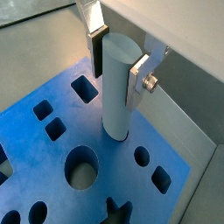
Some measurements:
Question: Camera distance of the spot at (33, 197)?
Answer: The spot at (33, 197) sits 0.151 metres from the camera.

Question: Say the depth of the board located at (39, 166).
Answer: The range from the camera to the board located at (39, 166) is 0.166 metres.

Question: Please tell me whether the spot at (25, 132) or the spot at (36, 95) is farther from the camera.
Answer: Comparing how far the spot at (25, 132) and the spot at (36, 95) are from the camera, the farther is the spot at (36, 95).

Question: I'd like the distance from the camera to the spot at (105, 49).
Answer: The depth of the spot at (105, 49) is 0.122 metres.

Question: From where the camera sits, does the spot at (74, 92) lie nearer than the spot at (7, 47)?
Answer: yes

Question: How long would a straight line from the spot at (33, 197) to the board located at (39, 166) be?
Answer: The Euclidean distance from the spot at (33, 197) to the board located at (39, 166) measures 0.026 metres.

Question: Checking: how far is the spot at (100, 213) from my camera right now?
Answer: In camera coordinates, the spot at (100, 213) has a depth of 0.153 metres.

